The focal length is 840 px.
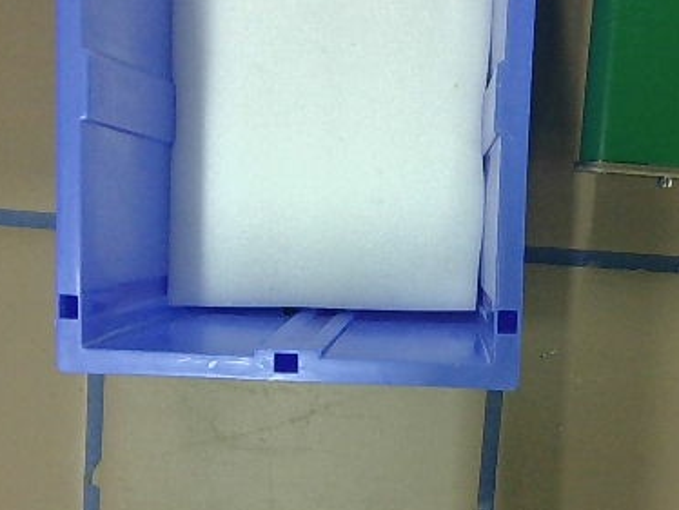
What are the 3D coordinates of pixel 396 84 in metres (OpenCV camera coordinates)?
(0.031, -0.092, 0.455)

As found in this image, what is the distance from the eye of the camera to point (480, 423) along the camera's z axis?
1.611ft

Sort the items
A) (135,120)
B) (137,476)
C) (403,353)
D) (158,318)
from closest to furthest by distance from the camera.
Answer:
(403,353) → (135,120) → (158,318) → (137,476)

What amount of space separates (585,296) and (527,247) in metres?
0.045

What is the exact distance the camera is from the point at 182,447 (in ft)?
1.696

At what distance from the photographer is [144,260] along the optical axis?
443mm

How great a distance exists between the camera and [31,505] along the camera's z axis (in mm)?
532

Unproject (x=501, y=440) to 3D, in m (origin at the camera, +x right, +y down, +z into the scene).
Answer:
(0.096, 0.110, 0.490)

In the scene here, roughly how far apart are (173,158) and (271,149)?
5.4 cm

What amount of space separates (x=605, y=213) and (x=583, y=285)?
44 millimetres

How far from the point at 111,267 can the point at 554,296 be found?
0.244 meters

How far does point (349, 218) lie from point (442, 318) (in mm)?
75

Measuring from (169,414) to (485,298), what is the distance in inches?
8.59

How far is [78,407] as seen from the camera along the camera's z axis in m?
0.524

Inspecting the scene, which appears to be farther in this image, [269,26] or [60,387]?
[60,387]

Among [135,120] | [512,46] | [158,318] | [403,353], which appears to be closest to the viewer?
[512,46]

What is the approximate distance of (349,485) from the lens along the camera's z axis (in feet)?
1.653

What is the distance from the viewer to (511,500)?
1.610ft

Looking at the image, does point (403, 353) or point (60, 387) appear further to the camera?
point (60, 387)

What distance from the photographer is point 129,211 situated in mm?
423

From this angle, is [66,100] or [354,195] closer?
[66,100]

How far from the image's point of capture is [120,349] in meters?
0.376

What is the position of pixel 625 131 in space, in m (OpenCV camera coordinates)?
(0.140, -0.061, 0.403)
